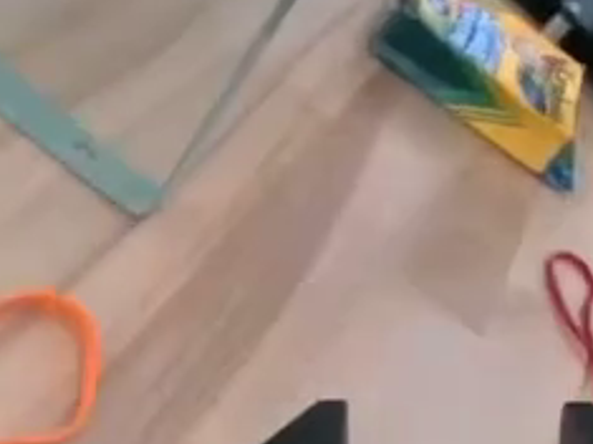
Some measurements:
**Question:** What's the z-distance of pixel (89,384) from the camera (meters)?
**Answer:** 0.202

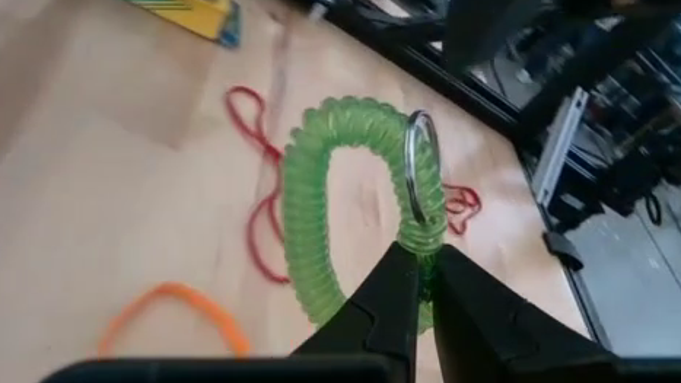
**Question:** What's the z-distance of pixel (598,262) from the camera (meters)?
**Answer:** 2.638

